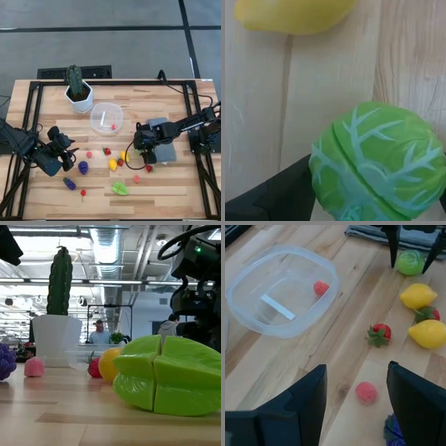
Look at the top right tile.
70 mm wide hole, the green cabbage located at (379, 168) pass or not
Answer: Yes
